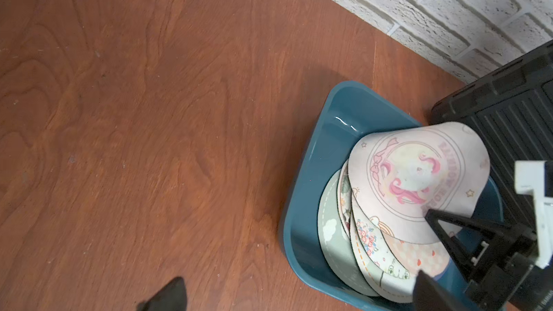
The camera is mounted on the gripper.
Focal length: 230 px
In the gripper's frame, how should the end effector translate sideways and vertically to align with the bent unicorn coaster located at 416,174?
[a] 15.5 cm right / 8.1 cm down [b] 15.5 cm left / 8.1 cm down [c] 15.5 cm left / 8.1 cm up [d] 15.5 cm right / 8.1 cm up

a

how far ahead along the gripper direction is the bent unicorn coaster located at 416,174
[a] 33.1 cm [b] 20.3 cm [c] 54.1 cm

b

